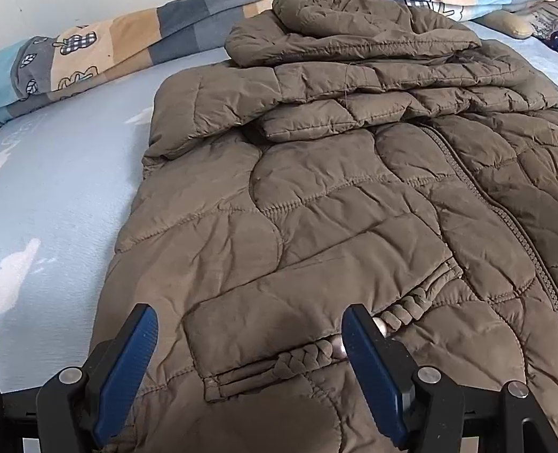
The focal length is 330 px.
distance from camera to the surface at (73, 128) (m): 0.47
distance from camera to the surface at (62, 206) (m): 0.31
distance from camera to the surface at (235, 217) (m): 0.20
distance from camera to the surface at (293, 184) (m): 0.22
